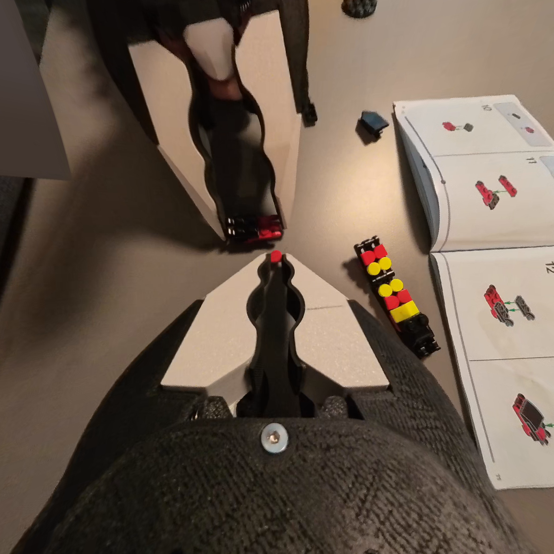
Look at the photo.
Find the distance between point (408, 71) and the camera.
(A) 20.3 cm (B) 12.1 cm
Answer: A
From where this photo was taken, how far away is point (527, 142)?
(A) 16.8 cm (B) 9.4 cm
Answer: A
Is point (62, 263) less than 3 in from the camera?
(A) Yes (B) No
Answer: B
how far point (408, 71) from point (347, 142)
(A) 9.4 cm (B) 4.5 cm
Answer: A
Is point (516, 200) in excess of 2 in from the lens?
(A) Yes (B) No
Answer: A
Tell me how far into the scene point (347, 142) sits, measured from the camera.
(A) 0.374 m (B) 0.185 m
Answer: B
